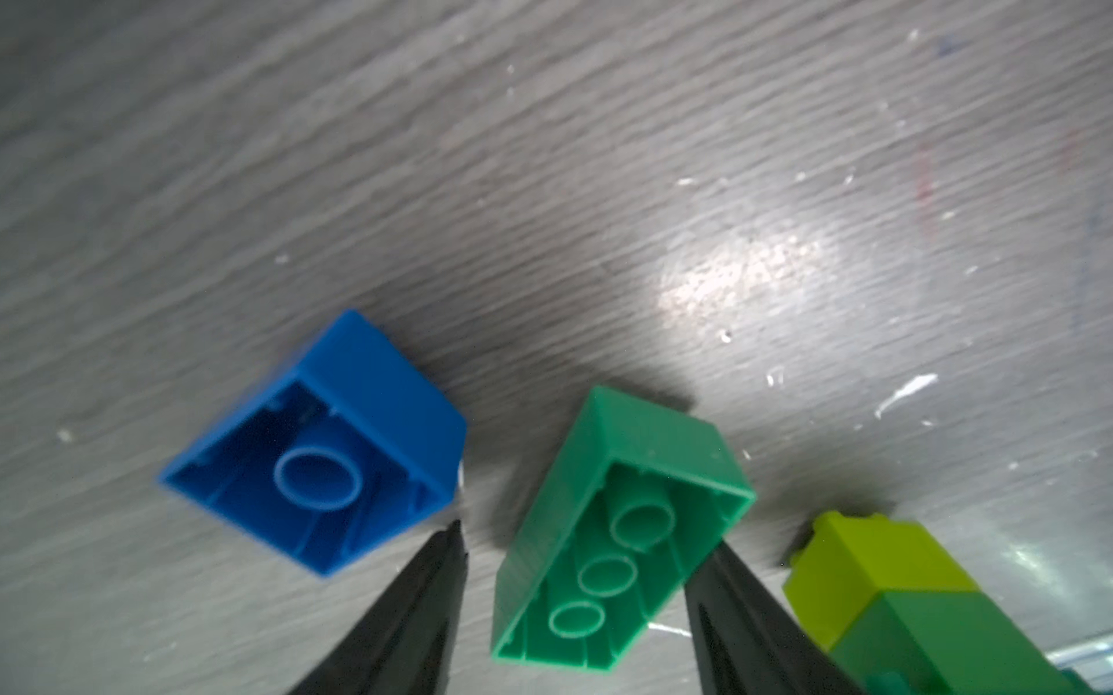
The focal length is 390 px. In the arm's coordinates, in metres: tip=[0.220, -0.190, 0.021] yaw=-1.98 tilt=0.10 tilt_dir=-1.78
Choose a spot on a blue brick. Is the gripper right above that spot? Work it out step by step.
Blue brick: at (326, 446)
Spot straight below the gripper: (566, 554)
Offset right in the picture ≈ -0.039 m
Offset up in the picture ≈ 0.046 m
Picture right, in the arm's axes = (cos(yaw), sin(yaw)) = (cos(-1.98), sin(-1.98)) = (-0.398, -0.917)
Picture up, in the arm's axes = (-sin(yaw), cos(yaw)) = (0.917, -0.398)
Move = offset right × picture right + offset up × picture up = -0.039 × (-0.398, -0.917) + 0.046 × (0.917, -0.398) = (0.058, 0.017) m
Goal = tip + move = (0.220, -0.190) + (0.058, 0.017) = (0.278, -0.173) m
Distance to move = √(0.058² + 0.017²) = 0.060 m
Lined up (within 0.02 m)? 0.060 ≥ 0.02, so no
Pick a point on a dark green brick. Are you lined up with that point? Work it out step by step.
Dark green brick: at (615, 542)
Spot straight below the gripper: (566, 554)
Offset right in the picture ≈ 0.009 m
Offset up in the picture ≈ 0.019 m
Picture right, in the arm's axes = (cos(yaw), sin(yaw)) = (cos(-1.98), sin(-1.98)) = (-0.398, -0.917)
Picture up, in the arm's axes = (-sin(yaw), cos(yaw)) = (0.917, -0.398)
Move = offset right × picture right + offset up × picture up = 0.009 × (-0.398, -0.917) + 0.019 × (0.917, -0.398) = (0.014, -0.016) m
Goal = tip + move = (0.220, -0.190) + (0.014, -0.016) = (0.234, -0.206) m
Distance to move = √(0.014² + (-0.016)²) = 0.021 m
Lined up (within 0.02 m)? 0.021 ≥ 0.02, so no
